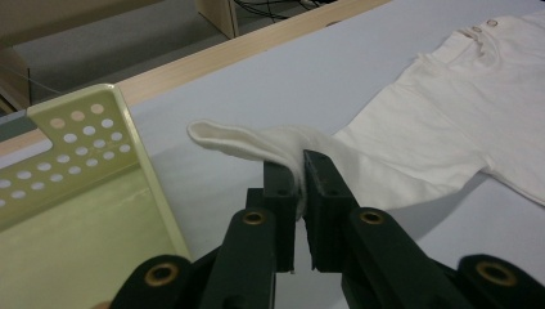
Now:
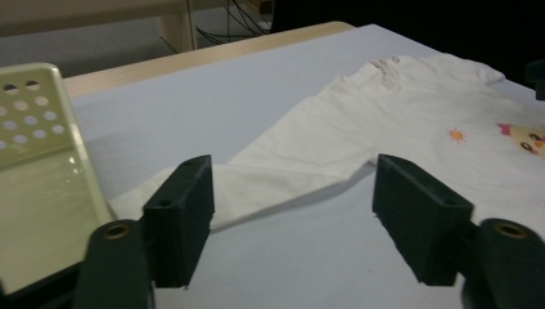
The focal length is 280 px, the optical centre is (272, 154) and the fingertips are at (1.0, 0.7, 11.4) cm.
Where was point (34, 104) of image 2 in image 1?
[100, 127]
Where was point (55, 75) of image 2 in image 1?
[117, 94]
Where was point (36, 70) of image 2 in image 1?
[99, 92]
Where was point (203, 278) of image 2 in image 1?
out of view
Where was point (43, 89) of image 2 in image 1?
[107, 111]
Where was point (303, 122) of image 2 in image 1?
[386, 118]
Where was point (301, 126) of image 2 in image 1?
[383, 123]
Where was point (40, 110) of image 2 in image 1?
[107, 132]
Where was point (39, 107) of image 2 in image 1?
[105, 129]
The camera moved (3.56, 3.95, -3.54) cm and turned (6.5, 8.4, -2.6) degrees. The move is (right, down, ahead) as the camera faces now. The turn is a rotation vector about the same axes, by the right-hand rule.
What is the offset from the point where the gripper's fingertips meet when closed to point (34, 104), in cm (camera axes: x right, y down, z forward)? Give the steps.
Same point in image 1: (100, 127)
Lens distortion: small
Without the rotation = (100, 127) rotated by (-6.5, -8.4, 2.6) degrees = (40, 148)
Shift in y = 148 - 104 = 44 px
Pixels from centre = 148 - 154 = -6 px
Depth = (focal length * move down - pixels from centre * move ahead) / shift = (280 * 3.95 - (-6) * (-3.54)) / 44 = (1106 - 21.24) / 44 = 1084.76 / 44 = 24.7 cm
Right of the camera ≈ -21.2 cm
Down from the camera ≈ -4.5 cm
Offset = (right, down, depth) - fingertips = (-21.2, -4.5, 24.7) - (1.0, 0.7, 11.4) = (-22.2, -5.2, 13.3) cm
Between the fingers? no
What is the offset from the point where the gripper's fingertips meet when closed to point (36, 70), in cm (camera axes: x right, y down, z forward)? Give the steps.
Same point in image 1: (99, 92)
Lens distortion: small
Without the rotation = (99, 92) rotated by (-6.5, -8.4, 2.6) degrees = (44, 110)
Shift in y = 110 - 70 = 40 px
Pixels from centre = 110 - 154 = -44 px
Depth = (focal length * move down - pixels from centre * move ahead) / shift = (280 * 3.95 - (-44) * (-3.54)) / 40 = (1106 - 155.76) / 40 = 950.24 / 40 = 23.8 cm
Right of the camera ≈ -20.2 cm
Down from the camera ≈ -7.3 cm
Offset = (right, down, depth) - fingertips = (-20.2, -7.3, 23.8) - (1.0, 0.7, 11.4) = (-21.2, -8.0, 12.4) cm
Between the fingers? no
